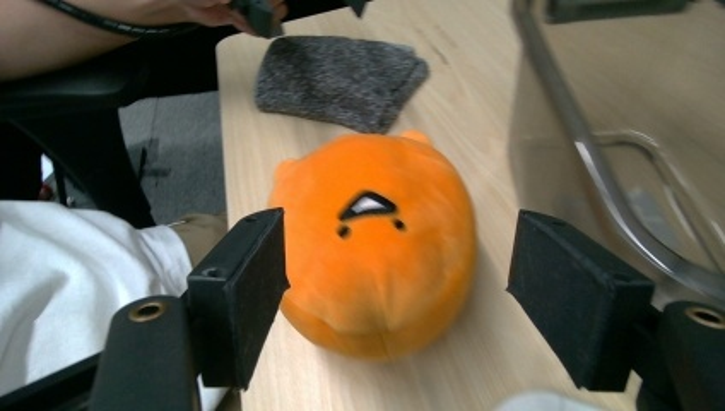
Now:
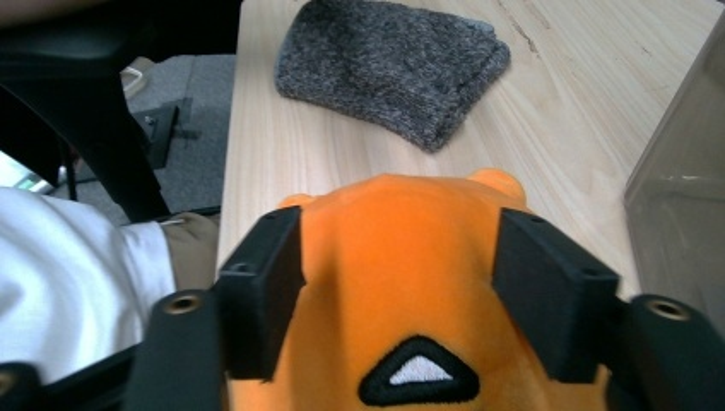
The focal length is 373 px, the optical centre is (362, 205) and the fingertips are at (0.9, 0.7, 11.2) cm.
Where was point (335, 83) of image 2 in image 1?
[302, 96]
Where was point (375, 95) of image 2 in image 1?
[332, 102]
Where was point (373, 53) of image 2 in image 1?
[328, 72]
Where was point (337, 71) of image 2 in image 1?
[302, 87]
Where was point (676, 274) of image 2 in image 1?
[539, 194]
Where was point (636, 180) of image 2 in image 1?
[511, 138]
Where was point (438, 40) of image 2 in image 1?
[374, 60]
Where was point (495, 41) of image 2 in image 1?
[415, 58]
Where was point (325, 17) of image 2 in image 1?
[289, 50]
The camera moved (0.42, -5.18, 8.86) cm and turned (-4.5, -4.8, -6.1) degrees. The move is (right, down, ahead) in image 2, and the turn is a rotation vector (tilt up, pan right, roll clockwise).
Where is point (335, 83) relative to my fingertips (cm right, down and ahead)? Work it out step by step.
In image 1: (302, 96)
Lens distortion: small
Corrected for the turn = (302, 96) rotated by (4.5, 4.8, 6.1) degrees = (346, 60)
Parallax in y = 60 − 83 = -23 px
Pixels from centre = 60 − 205 = -145 px
Depth = (focal length × move down − pixels from centre × move ahead) ÷ parallax = (373 × (-5.18) − (-145) × 8.86) ÷ (-23) = (-1932.14 − (-1284.7)) ÷ (-23) = -647.44 ÷ (-23) = 28.1 cm
Right of the camera = (x − centre x) × depth ÷ focal length = (335 − 362) × 28.1 ÷ 373 = -2.0 cm
Down from the camera = (y − centre y) × depth ÷ focal length = (83 − 205) × 28.1 ÷ 373 = -9.2 cm
Offset = (right, down, depth) − fingertips = (-2.0, -9.2, 28.1) − (0.9, 0.7, 11.2) = (-2.9, -9.9, 16.9) cm
If I closed now, would that point be between the fingertips? no
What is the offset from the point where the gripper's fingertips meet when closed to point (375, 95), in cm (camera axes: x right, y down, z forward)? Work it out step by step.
In image 1: (332, 102)
Lens distortion: small
Corrected for the turn = (332, 102) rotated by (4.5, 4.8, 6.1) degrees = (376, 69)
Parallax in y = 69 − 95 = -26 px
Pixels from centre = 69 − 205 = -136 px
Depth = (focal length × move down − pixels from centre × move ahead) ÷ parallax = (373 × (-5.18) − (-136) × 8.86) ÷ (-26) = (-1932.14 − (-1204.96)) ÷ (-26) = -727.18 ÷ (-26) = 28.0 cm
Right of the camera = (x − centre x) × depth ÷ focal length = (375 − 362) × 28.0 ÷ 373 = 1.0 cm
Down from the camera = (y − centre y) × depth ÷ focal length = (95 − 205) × 28.0 ÷ 373 = -8.3 cm
Offset = (right, down, depth) − fingertips = (1.0, -8.3, 28.0) − (0.9, 0.7, 11.2) = (0.1, -9.0, 16.8) cm
If I closed now, would that point be between the fingertips? no
